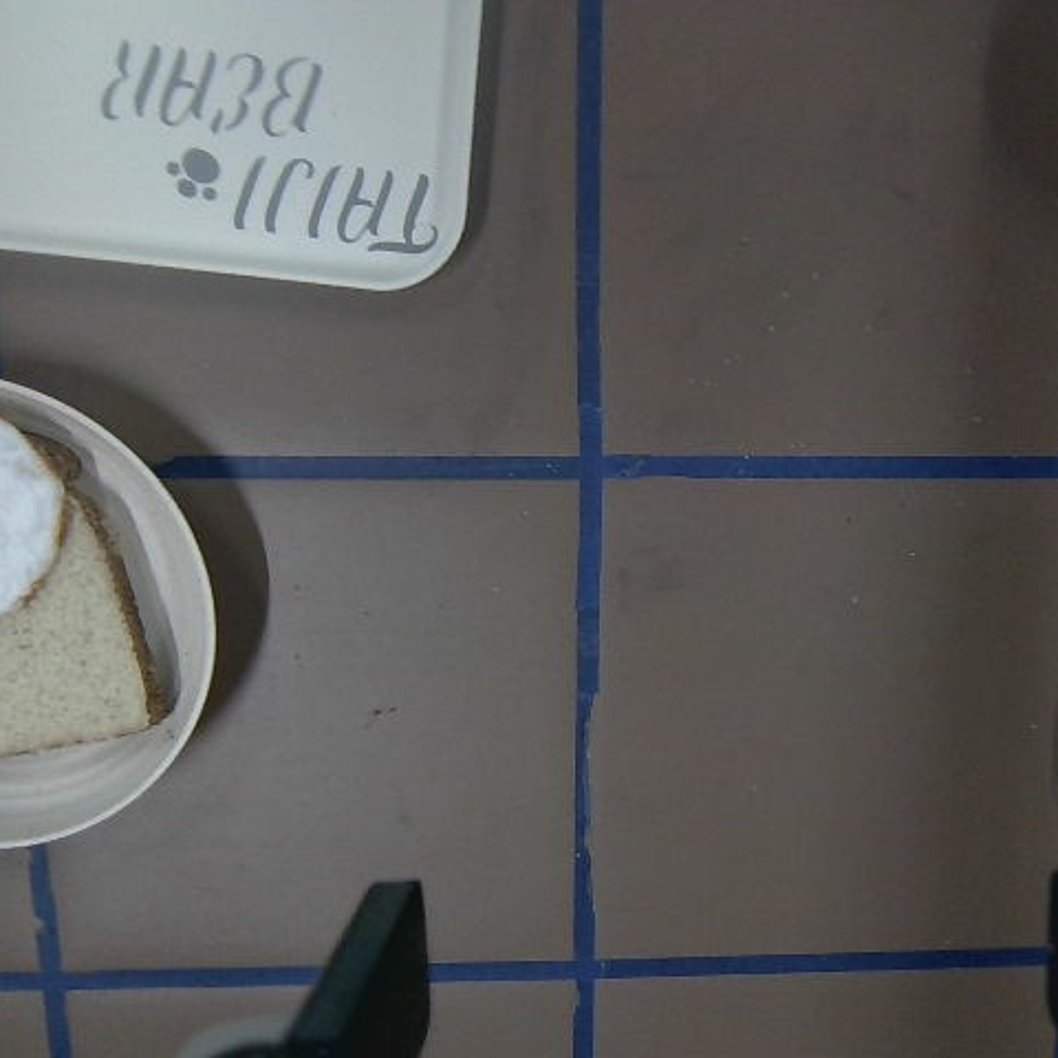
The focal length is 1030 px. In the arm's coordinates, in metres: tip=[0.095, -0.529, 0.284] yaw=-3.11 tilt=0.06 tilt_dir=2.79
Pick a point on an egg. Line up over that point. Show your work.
Egg: pixel (1, 486)
Going straight down, the gripper lands at: (644, 572)
Gap right in the picture ~ -0.253 m
Gap up in the picture ~ 0.048 m
Picture right, in the arm's axes = (cos(yaw), sin(yaw)) = (cos(-3.11), sin(-3.11)) = (-1.000, -0.032)
Picture up, in the arm's axes = (-sin(yaw), cos(yaw)) = (0.032, -1.000)
Move = gap right * picture right + gap up * picture up = -0.253 * (-1.000, -0.032) + 0.048 * (0.032, -1.000) = (0.255, -0.040) m
Target = tip + move = (0.095, -0.529) + (0.255, -0.040) = (0.350, -0.569) m
Distance to move = sqrt(0.255**2 + (-0.040)**2) = 0.258 m
Lined up already (within 0.02 m)? 0.258 >= 0.02, so no
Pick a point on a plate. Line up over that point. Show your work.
Plate: pixel (256, 137)
Going straight down, the gripper lands at: (644, 572)
Gap right in the picture ~ -0.149 m
Gap up in the picture ~ 0.182 m
Picture right, in the arm's axes = (cos(yaw), sin(yaw)) = (cos(-3.11), sin(-3.11)) = (-1.000, -0.032)
Picture up, in the arm's axes = (-sin(yaw), cos(yaw)) = (0.032, -1.000)
Move = gap right * picture right + gap up * picture up = -0.149 * (-1.000, -0.032) + 0.182 * (0.032, -1.000) = (0.155, -0.177) m
Target = tip + move = (0.095, -0.529) + (0.155, -0.177) = (0.250, -0.706) m
Distance to move = sqrt(0.155**2 + (-0.177)**2) = 0.235 m
Lined up already (within 0.02 m)? 0.235 >= 0.02, so no
